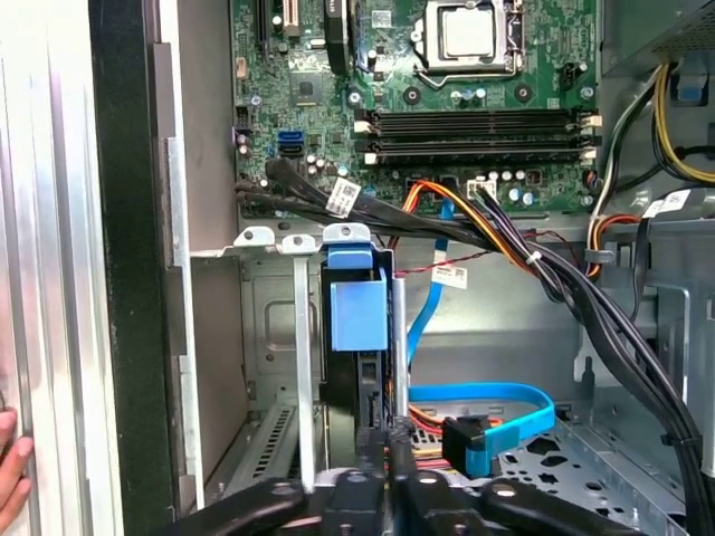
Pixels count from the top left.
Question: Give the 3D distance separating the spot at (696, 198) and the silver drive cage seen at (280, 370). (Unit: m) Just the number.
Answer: 0.270

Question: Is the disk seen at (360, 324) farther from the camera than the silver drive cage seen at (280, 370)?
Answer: no

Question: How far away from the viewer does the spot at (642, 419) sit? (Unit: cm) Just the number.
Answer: 26.3

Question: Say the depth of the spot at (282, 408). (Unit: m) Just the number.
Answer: 0.312

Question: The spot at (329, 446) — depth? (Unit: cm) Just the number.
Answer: 17.4

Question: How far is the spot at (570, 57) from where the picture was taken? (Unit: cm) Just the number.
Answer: 29.5

